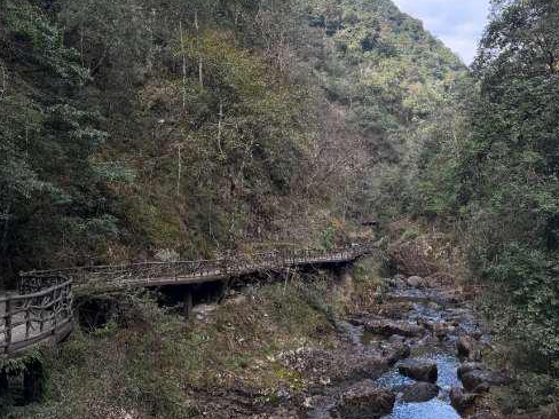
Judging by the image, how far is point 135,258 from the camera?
19.7m

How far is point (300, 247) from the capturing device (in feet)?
104

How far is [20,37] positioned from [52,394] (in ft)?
45.0

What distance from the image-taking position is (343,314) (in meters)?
29.7

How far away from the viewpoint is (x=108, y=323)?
46.2 feet

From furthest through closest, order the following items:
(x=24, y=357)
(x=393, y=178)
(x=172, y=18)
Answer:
(x=393, y=178) → (x=172, y=18) → (x=24, y=357)

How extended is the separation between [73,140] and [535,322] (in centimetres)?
1590

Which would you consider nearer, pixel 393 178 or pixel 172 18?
pixel 172 18

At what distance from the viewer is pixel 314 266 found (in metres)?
29.1

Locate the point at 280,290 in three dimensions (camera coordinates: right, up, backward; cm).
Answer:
(-1, -371, -2416)

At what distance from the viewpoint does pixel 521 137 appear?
21527 millimetres

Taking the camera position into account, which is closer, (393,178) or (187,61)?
(187,61)

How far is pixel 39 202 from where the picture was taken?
1440 centimetres

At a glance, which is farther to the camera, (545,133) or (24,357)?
(545,133)

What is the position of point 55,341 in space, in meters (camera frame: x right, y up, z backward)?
(-4.80, -2.82, -10.88)

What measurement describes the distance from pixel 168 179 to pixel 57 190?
1055cm

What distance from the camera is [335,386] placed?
736 inches

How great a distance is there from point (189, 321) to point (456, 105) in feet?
150

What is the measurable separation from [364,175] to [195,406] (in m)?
38.9

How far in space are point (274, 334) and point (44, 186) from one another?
11.9m

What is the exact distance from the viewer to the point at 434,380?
20642 mm

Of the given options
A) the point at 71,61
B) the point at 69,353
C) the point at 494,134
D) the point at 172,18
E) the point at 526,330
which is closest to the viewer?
the point at 69,353

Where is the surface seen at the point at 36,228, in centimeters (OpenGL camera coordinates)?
(-736, -57, -1510)
